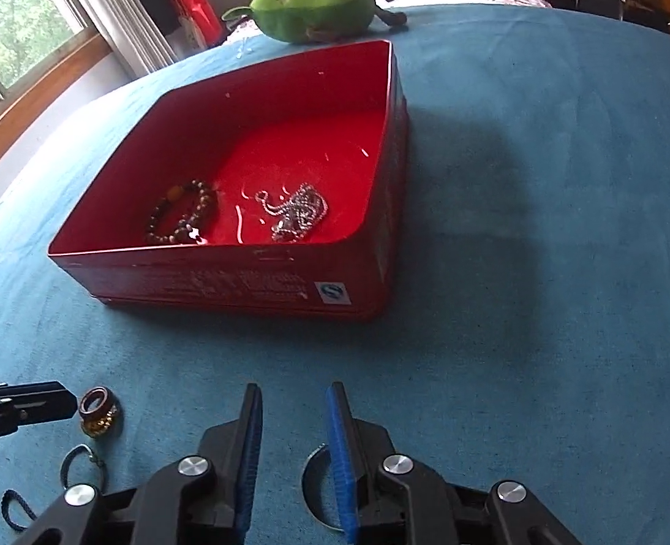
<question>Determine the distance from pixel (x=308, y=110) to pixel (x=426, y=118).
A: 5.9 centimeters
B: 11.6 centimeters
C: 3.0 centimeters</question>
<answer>B: 11.6 centimeters</answer>
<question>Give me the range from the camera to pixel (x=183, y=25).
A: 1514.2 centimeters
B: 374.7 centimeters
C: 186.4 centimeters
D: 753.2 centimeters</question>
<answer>C: 186.4 centimeters</answer>
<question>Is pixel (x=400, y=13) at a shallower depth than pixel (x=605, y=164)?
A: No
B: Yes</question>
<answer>A: No</answer>
